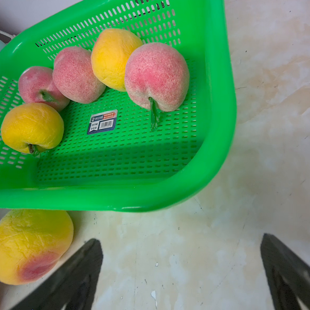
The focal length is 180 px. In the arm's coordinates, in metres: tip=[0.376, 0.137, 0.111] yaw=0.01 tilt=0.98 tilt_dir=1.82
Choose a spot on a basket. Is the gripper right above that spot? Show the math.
Basket: pixel (219, 75)
Going straight down, the gripper lands at: (215, 246)
Error right in the image ≈ 0.030 m
Error up in the image ≈ 0.106 m
Image right, in the arm's axes = (cos(yaw), sin(yaw)) = (cos(0.01), sin(0.01)) = (1.000, 0.010)
Image up, in the arm's axes = (-sin(yaw), cos(yaw)) = (-0.010, 1.000)
Move = error right × image right + error up × image up = 0.030 × (1.000, 0.010) + 0.106 × (-0.010, 1.000) = (0.029, 0.106) m
Target = tip + move = (0.376, 0.137) + (0.029, 0.106) = (0.405, 0.243) m
Length of the move = √(0.029² + 0.106²) = 0.110 m
Lined up (within 0.02 m)? 0.110 ≥ 0.02, so no
